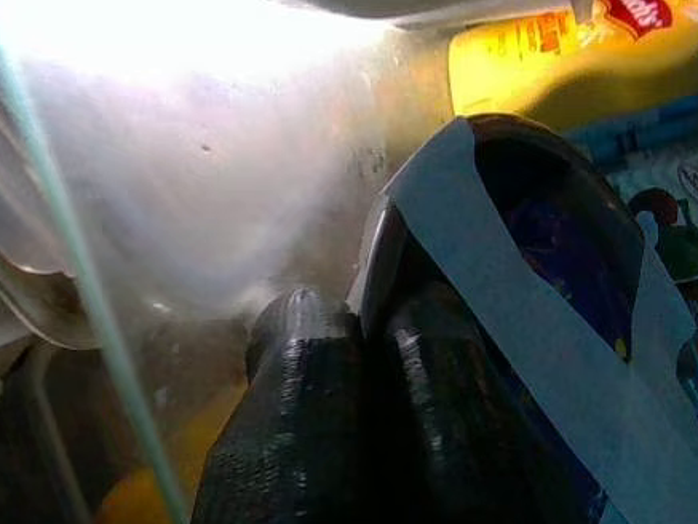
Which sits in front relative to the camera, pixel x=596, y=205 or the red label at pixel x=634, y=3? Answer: pixel x=596, y=205
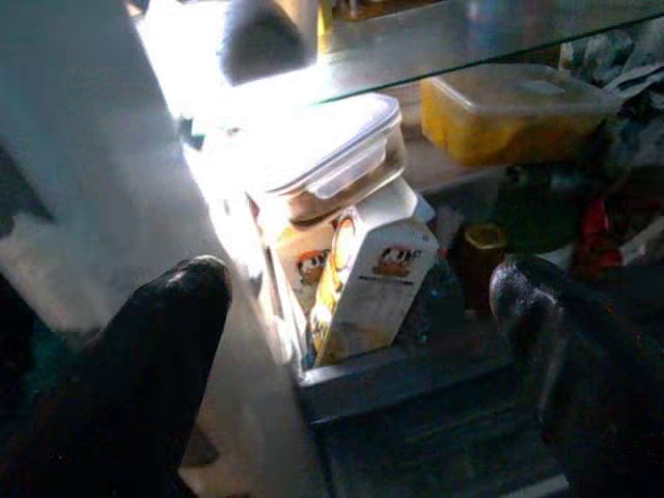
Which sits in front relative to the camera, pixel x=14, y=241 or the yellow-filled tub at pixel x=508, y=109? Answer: pixel x=14, y=241
